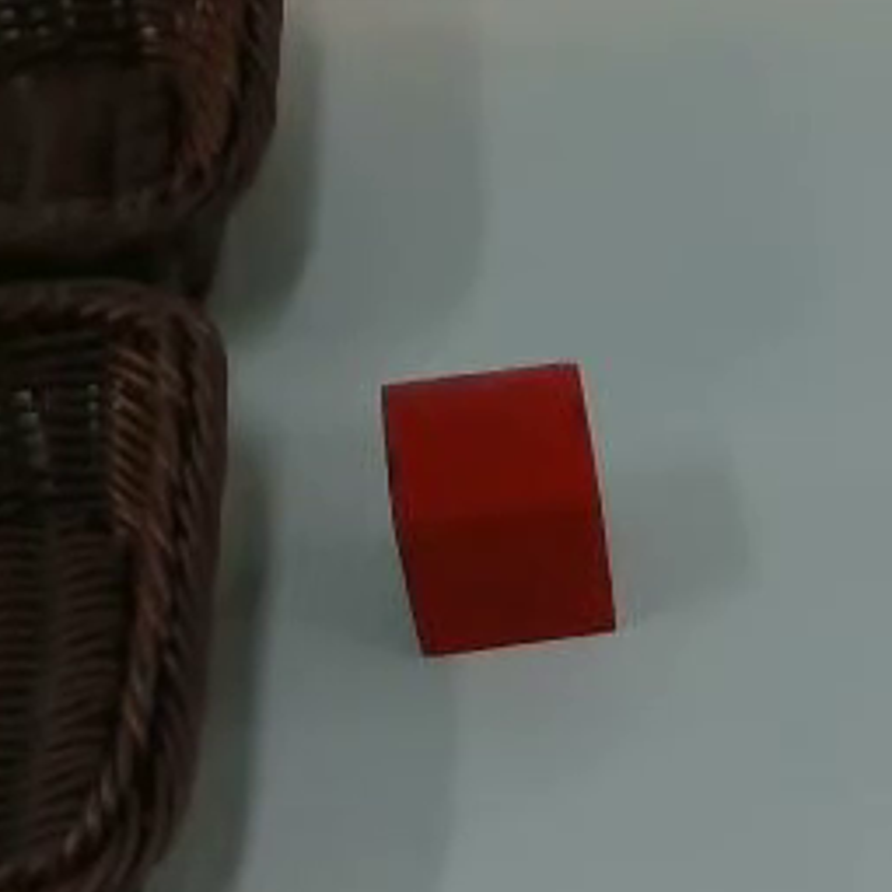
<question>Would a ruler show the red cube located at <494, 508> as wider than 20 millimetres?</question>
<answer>Yes.</answer>
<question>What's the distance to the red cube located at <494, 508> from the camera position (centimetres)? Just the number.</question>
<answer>49.3</answer>
